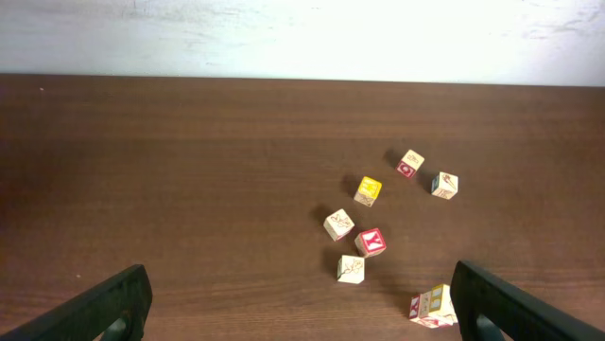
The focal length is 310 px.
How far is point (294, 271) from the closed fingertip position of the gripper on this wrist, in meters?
0.352

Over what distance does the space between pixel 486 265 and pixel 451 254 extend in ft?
0.177

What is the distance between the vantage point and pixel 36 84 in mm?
559

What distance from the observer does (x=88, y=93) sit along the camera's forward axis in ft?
1.843

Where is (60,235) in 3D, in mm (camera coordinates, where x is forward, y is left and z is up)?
(427, 340, -90)

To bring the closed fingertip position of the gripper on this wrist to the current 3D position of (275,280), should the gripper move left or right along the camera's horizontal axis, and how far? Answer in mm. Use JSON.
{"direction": "left", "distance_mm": 37}

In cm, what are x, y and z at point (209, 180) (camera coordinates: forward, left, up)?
(49.2, 15.0, -1.4)

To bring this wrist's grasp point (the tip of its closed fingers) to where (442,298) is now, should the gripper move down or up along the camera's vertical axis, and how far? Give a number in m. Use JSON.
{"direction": "down", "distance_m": 0.110}

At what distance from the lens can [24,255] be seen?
1.339 ft

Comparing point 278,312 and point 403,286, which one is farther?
point 403,286

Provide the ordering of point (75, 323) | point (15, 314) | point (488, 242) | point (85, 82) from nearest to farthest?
point (75, 323) → point (15, 314) → point (488, 242) → point (85, 82)

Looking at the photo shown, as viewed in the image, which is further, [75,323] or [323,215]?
[323,215]

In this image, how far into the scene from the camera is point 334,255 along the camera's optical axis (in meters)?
0.448

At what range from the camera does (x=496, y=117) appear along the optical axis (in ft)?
2.059

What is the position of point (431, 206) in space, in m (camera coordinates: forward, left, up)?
(0.505, -0.212, -0.057)

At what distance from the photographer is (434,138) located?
0.581m

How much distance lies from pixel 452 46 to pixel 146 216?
61.9 centimetres

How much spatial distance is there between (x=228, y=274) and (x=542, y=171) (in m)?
0.583

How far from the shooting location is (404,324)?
0.407 m

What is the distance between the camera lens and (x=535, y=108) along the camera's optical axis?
2.148 feet

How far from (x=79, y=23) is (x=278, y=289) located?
53.5 cm

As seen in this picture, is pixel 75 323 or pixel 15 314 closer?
pixel 75 323

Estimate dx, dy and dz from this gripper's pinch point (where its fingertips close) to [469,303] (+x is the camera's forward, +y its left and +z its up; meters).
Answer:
(-0.009, -0.048, -0.004)

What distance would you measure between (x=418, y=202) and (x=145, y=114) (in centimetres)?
50.0

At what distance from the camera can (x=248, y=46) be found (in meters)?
0.563

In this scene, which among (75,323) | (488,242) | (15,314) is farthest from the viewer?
(488,242)

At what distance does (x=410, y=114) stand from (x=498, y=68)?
0.229 m
